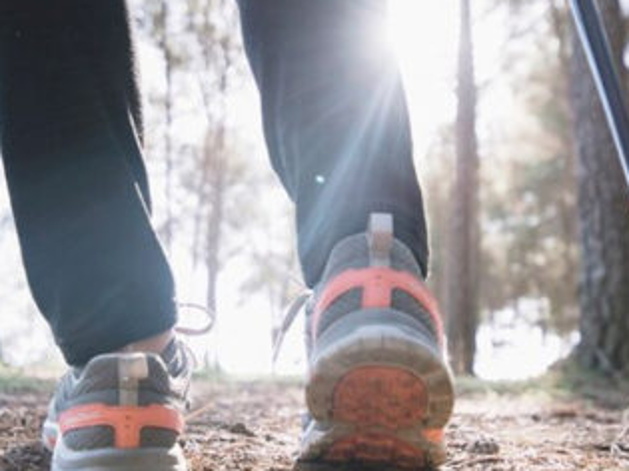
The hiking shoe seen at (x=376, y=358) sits 48.4cm from the camera.
